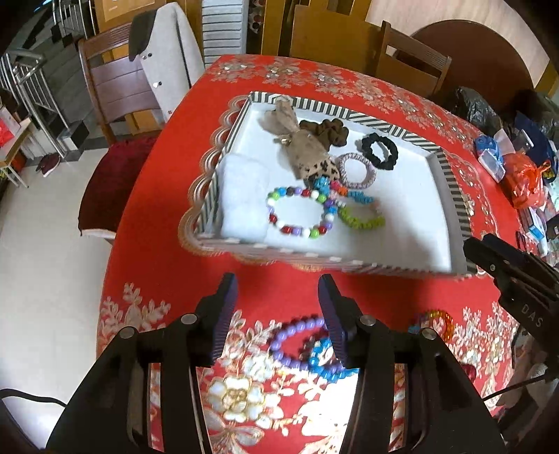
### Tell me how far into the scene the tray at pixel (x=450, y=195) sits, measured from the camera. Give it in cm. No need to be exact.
25

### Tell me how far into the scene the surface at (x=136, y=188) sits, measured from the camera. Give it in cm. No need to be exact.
22

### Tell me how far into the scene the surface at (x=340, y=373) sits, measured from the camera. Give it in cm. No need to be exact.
15

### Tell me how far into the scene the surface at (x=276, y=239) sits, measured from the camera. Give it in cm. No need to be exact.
21

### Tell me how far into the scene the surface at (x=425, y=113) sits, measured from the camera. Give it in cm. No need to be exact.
40

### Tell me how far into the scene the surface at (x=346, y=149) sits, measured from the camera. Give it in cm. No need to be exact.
28

